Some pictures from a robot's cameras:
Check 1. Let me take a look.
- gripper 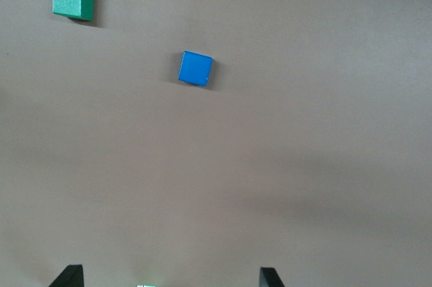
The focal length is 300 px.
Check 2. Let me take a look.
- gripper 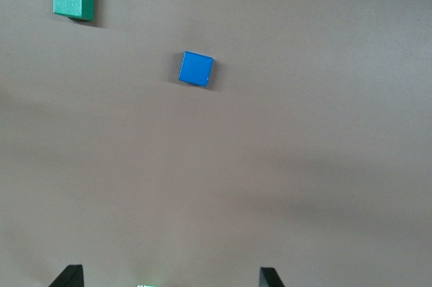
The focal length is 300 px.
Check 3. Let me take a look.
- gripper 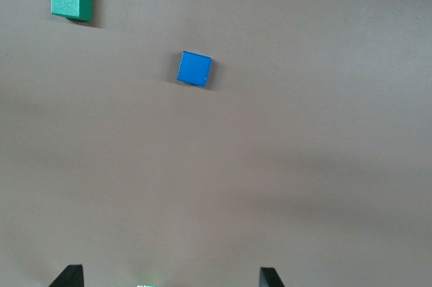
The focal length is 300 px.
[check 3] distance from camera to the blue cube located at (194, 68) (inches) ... 20
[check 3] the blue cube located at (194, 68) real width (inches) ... 2
